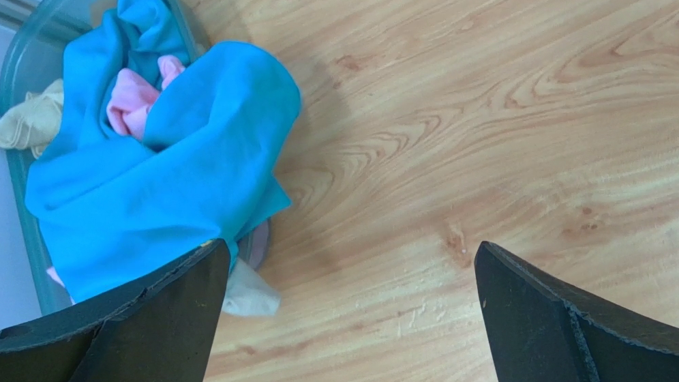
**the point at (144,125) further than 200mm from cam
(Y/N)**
Y

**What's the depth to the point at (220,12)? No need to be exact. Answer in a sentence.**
It's 457mm away.

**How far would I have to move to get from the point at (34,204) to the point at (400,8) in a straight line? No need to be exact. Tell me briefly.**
302mm

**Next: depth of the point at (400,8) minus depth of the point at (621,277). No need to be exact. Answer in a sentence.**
Depth difference is 89mm.

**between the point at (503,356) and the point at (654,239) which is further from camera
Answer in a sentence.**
My answer is the point at (654,239).

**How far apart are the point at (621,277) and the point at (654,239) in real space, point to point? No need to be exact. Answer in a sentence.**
The distance is about 31mm.

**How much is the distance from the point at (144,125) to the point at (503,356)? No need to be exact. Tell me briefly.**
Straight line: 269mm.

